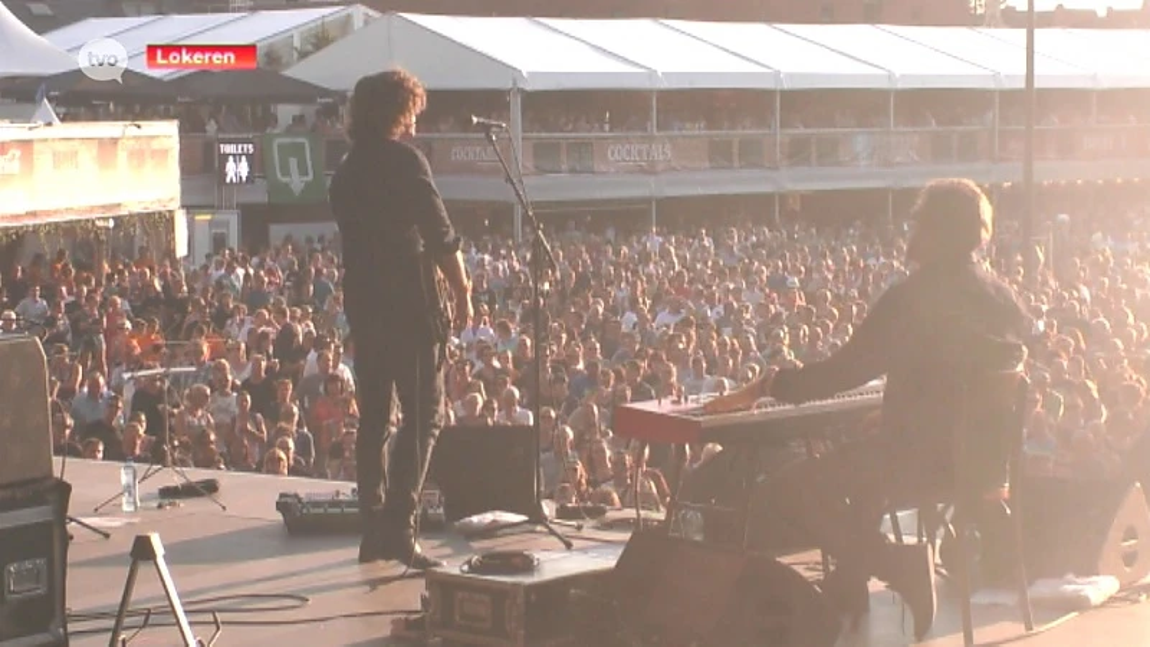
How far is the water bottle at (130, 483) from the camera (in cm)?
845.3
